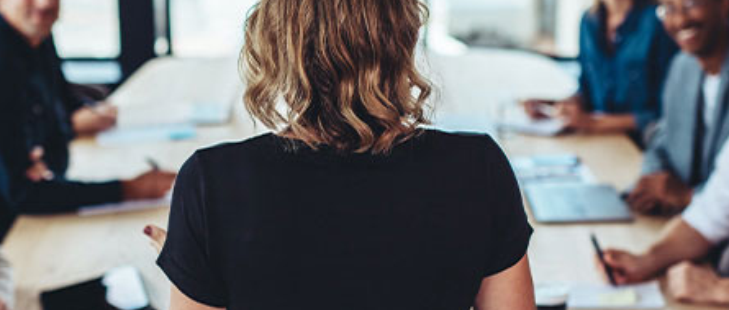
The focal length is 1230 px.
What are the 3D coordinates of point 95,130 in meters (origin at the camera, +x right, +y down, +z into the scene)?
(-0.87, -0.08, 3.98)

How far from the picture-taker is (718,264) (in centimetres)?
290

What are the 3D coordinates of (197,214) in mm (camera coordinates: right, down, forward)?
(-198, 70, 1458)

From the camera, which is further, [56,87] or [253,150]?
[56,87]

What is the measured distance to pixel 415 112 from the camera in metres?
1.50

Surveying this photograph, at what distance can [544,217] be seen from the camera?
2975mm

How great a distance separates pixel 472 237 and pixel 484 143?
12cm

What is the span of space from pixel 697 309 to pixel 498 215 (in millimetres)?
1042

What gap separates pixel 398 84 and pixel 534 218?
61.9 inches

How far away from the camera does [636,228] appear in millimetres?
2942

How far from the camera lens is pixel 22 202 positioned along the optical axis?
2999 mm

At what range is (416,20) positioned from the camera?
147 centimetres

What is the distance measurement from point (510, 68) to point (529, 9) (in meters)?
1.26

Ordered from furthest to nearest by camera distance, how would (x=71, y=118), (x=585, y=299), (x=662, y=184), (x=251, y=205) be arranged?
(x=71, y=118) → (x=662, y=184) → (x=585, y=299) → (x=251, y=205)

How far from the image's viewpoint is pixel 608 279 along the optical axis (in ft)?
8.34

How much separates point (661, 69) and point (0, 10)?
7.42 feet

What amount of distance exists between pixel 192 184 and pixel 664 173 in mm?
1975

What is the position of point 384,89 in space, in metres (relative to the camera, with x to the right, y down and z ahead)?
(0.02, -0.08, 1.47)

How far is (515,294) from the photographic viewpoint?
1.59 metres

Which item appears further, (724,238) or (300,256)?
(724,238)

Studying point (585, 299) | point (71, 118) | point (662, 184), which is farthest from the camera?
point (71, 118)

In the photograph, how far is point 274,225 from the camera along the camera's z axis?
1.46m

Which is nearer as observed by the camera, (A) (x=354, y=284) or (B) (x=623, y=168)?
(A) (x=354, y=284)
